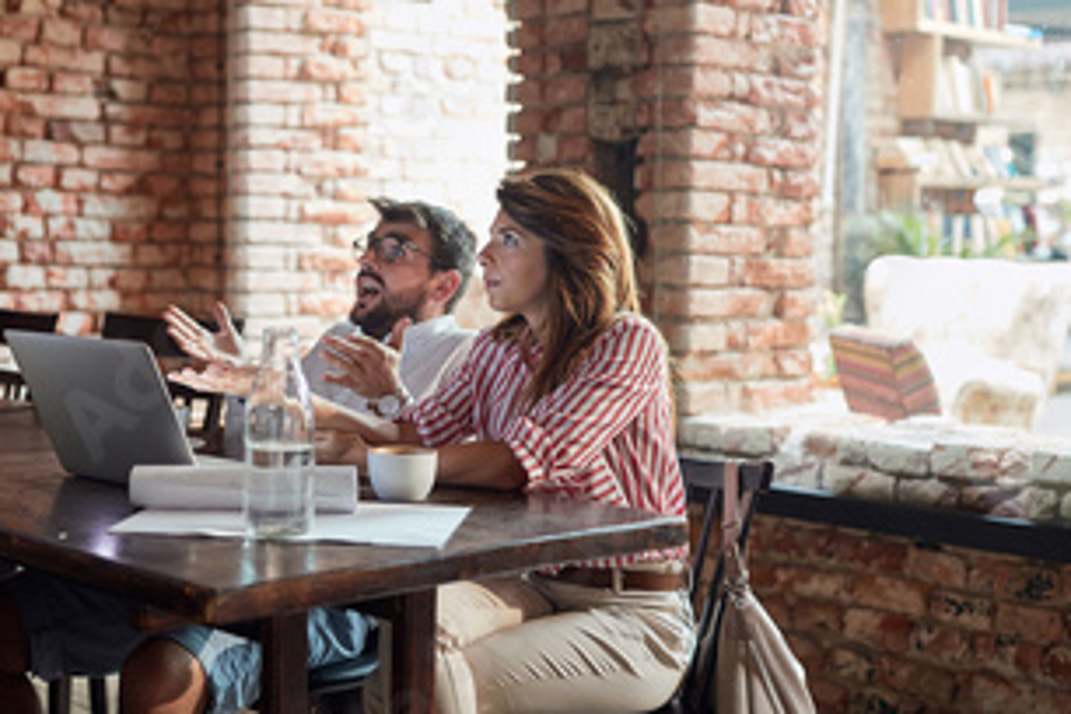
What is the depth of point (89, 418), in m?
2.336
